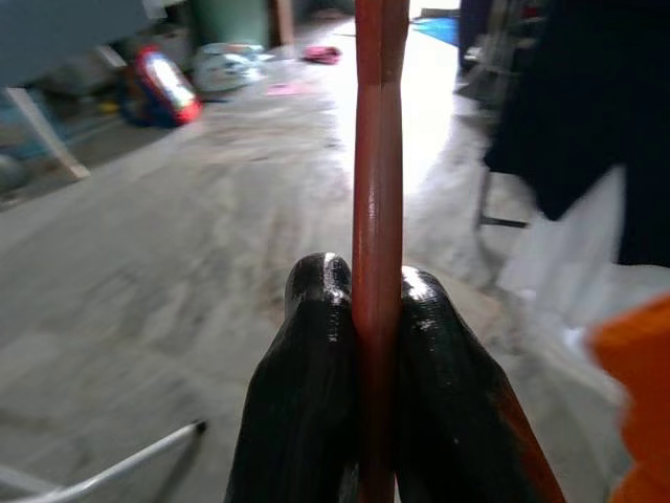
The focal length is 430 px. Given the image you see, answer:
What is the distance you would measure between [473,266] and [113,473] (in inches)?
34.12

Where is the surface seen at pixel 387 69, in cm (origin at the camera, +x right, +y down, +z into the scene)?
(0.8, -3.2, 7.3)

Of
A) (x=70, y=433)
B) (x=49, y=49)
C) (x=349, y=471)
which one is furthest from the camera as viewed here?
(x=70, y=433)

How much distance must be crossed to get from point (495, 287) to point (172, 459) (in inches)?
30.86

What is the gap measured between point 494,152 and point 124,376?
0.864 m

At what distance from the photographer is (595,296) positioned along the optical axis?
0.786 meters

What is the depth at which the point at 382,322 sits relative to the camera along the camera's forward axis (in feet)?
0.228

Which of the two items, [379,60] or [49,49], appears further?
[49,49]

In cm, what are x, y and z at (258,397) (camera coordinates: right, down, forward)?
(-1.1, 2.1, 6.0)

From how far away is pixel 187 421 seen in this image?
0.803 metres

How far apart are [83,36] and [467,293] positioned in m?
0.902

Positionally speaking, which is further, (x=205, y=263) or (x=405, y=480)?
(x=205, y=263)

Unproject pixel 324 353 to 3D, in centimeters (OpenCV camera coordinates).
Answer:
(-0.2, 1.5, 6.2)

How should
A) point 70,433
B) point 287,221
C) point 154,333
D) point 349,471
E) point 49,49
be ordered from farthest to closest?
1. point 287,221
2. point 154,333
3. point 70,433
4. point 49,49
5. point 349,471

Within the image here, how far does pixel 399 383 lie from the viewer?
0.067m

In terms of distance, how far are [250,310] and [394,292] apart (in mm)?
950

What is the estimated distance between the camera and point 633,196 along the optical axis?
2.014 ft

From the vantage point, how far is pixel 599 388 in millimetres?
841

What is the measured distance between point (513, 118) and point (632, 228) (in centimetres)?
26.4

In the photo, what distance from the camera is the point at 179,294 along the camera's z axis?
1.022 meters

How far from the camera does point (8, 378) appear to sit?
2.855 ft

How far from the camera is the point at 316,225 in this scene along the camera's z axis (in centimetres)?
120.6

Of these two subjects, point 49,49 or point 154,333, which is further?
point 154,333
